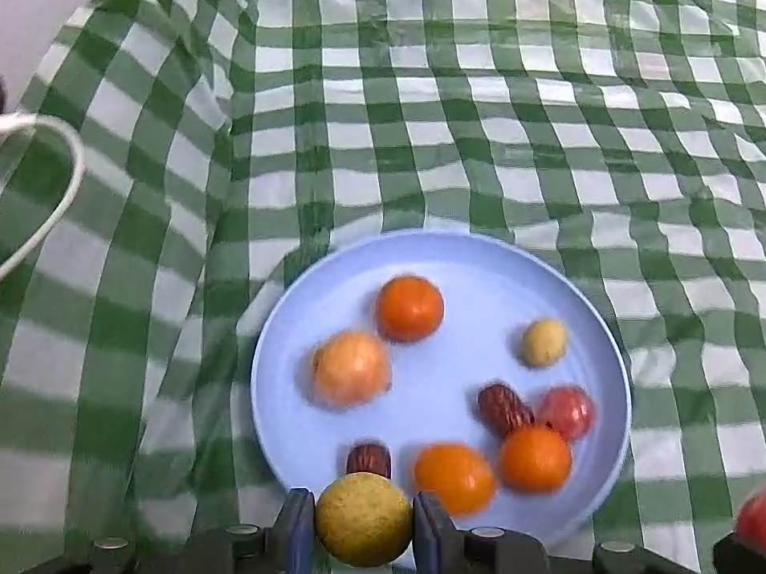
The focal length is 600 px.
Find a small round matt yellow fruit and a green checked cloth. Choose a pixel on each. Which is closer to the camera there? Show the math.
Small round matt yellow fruit: pixel (364, 513), depth ≈ 13.1 cm
Green checked cloth: pixel (721, 67), depth ≈ 48.6 cm
Depths: 13.1 < 48.6
Closer: small round matt yellow fruit
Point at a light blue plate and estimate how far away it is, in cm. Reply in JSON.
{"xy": [494, 285], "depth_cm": 35.4}
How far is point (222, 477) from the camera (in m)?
0.29
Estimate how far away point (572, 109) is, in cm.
46.4
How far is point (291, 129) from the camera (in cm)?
43.8
